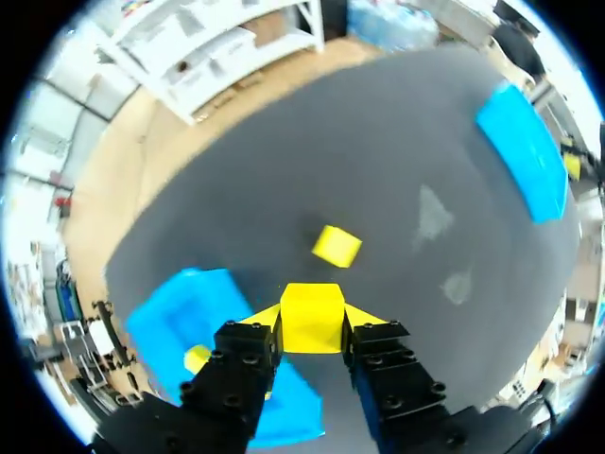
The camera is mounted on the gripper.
Across, is the small yellow block at [337, 246] bigger than 3 inches? -> no
How far away from the viewer does the small yellow block at [337, 246] sit? Round it. Tell me briefly. -> The camera is separated from the small yellow block at [337, 246] by 7 inches.
